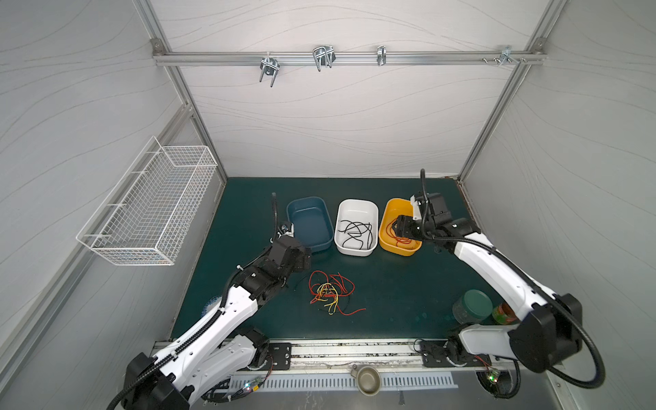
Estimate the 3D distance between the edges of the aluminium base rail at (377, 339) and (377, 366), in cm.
6.9
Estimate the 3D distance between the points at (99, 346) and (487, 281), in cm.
88.1
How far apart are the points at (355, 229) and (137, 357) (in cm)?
76.9
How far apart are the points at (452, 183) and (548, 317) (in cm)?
91.9
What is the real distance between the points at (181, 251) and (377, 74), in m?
0.823
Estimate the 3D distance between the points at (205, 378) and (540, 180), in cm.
106.3
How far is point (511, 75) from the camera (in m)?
0.891
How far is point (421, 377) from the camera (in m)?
0.721
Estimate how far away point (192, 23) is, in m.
0.772
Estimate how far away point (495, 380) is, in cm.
73.2
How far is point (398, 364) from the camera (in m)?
0.741
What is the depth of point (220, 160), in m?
1.163
